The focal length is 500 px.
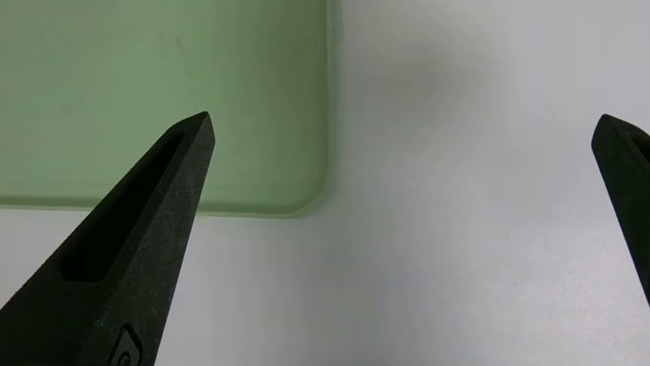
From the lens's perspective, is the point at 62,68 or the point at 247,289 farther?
the point at 62,68

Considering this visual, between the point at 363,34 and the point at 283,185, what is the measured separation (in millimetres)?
107

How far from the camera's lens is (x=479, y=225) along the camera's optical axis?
0.290 meters

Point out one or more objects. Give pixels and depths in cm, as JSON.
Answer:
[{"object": "green tray", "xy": [92, 26], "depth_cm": 35.1}]

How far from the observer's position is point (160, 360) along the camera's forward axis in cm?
35.9

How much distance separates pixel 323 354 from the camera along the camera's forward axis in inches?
12.77

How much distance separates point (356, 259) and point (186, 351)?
0.137 metres

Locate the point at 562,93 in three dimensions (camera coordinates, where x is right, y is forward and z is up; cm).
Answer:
(13.4, 27.0, 5.0)

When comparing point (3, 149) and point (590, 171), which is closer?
point (590, 171)

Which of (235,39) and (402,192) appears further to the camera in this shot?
(235,39)

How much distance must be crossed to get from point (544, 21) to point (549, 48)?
0.053ft

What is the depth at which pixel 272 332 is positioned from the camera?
0.333 meters

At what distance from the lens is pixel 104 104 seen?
353 mm

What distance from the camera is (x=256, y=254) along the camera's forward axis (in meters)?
0.331

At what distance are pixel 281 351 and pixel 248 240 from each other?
0.075 m

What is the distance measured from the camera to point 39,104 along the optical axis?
1.210ft

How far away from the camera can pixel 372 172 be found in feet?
1.001

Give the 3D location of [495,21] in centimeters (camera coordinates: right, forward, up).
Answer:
(9.9, 27.7, 9.4)
